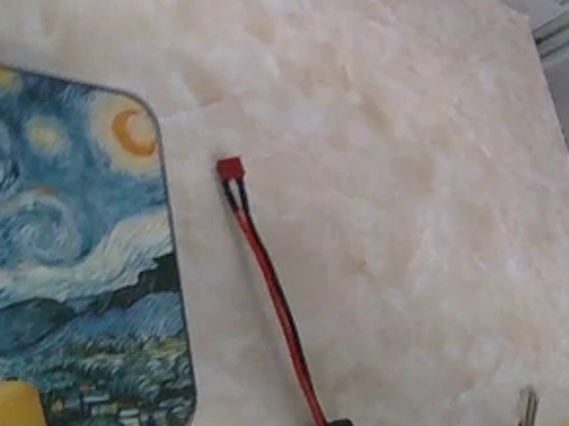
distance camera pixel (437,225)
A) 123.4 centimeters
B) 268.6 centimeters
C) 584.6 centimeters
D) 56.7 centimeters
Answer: D) 56.7 centimeters
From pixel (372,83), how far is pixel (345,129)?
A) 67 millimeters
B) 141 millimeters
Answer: A) 67 millimeters
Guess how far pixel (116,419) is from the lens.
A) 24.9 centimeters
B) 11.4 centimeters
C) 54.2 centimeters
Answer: A) 24.9 centimeters
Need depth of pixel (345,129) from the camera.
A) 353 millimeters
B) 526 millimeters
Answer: B) 526 millimeters
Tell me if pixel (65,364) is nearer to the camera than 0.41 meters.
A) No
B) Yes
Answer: B) Yes
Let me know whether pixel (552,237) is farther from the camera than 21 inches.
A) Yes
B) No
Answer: A) Yes
